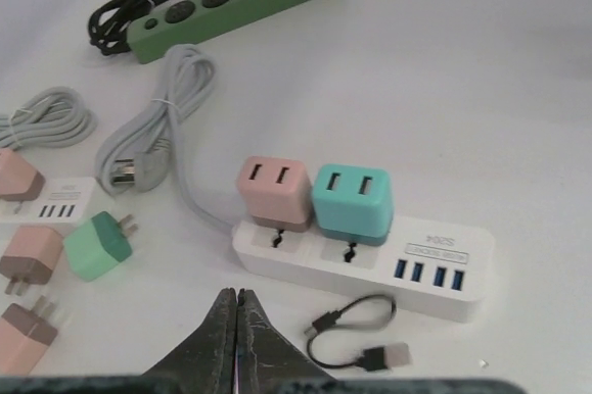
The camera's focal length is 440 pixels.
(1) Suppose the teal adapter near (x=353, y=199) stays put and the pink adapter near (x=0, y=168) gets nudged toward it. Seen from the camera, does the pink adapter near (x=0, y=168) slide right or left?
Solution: Right.
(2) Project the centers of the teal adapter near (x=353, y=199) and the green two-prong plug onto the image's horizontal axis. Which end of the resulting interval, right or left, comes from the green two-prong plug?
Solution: Left.
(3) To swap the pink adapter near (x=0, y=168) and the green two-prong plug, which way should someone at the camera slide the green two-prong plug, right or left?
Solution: Left.
